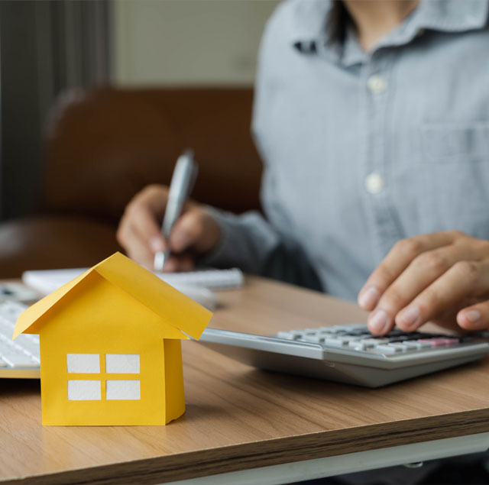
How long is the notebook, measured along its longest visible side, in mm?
It measures roughly 180 mm.
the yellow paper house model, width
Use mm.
My estimate is 94 mm.
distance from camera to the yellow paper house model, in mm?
The yellow paper house model sits about 576 mm away.
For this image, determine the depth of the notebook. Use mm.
Maybe 864 mm.
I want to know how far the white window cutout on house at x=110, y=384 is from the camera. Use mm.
The camera is 578 mm from the white window cutout on house at x=110, y=384.
